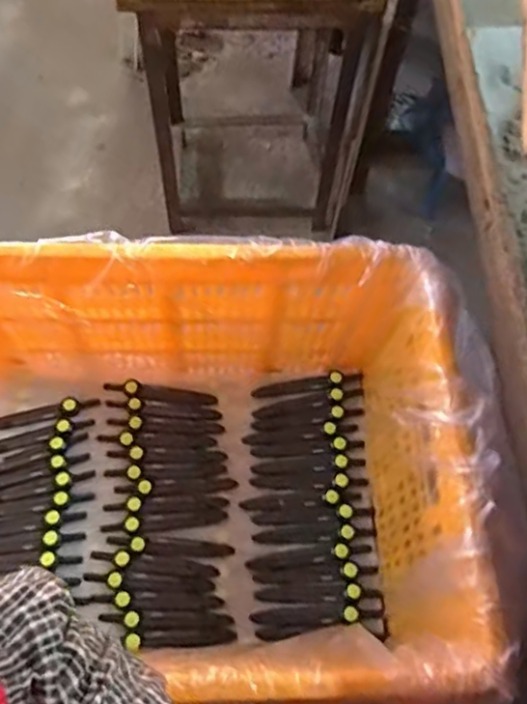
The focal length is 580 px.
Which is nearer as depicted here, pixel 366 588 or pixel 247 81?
pixel 366 588

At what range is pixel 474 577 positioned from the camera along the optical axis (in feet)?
1.357

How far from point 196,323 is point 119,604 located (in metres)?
0.293

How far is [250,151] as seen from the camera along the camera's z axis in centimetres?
127.8

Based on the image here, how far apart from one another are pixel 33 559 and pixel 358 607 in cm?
33.9

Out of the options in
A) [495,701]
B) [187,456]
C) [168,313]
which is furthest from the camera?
[187,456]

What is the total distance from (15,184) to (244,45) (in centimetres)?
66.2

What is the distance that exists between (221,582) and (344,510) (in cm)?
15.1

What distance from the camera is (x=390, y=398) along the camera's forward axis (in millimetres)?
596

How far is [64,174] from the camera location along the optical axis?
48.09 inches

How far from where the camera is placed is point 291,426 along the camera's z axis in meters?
0.681

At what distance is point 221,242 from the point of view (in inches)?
20.12

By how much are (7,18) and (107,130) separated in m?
0.418

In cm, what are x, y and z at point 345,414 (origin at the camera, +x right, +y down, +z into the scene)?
(9.5, 7.4, 68.9)

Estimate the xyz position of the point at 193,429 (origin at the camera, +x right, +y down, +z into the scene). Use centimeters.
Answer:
(-8.1, 8.9, 67.1)

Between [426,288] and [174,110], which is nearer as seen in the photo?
[426,288]

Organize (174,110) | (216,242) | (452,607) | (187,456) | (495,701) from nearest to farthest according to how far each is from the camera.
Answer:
(495,701), (452,607), (216,242), (187,456), (174,110)

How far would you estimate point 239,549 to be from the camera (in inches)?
24.47

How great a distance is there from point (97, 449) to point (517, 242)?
0.482 m

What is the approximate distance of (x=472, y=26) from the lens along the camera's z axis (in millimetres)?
462

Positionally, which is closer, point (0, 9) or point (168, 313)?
point (168, 313)

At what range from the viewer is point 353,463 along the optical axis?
659 millimetres

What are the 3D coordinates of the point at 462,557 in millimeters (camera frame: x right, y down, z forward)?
(142, 147, 422)
